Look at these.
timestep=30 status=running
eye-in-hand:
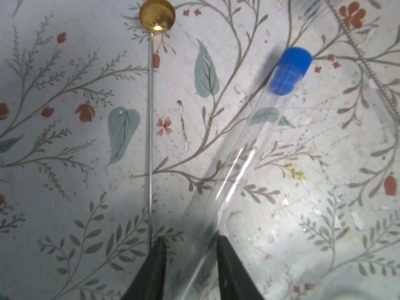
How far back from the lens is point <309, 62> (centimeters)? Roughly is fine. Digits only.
10
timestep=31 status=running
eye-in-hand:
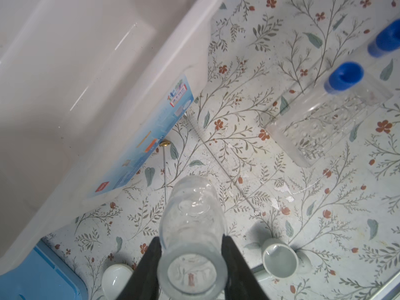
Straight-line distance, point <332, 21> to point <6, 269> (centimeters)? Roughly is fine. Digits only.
49
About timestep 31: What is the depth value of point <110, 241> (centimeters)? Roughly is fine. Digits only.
31
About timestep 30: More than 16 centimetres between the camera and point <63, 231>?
no
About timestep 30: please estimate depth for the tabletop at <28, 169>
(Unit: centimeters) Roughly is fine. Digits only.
10
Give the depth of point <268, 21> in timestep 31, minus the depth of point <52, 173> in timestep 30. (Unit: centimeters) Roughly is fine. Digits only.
19
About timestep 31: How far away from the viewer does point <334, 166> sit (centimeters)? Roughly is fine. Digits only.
27
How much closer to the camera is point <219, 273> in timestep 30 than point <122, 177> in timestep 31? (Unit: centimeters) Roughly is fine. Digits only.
15
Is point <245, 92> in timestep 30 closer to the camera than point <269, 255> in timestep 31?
yes
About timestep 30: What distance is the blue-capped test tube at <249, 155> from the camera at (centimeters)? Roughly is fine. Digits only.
10
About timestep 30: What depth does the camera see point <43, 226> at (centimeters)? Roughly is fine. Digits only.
10
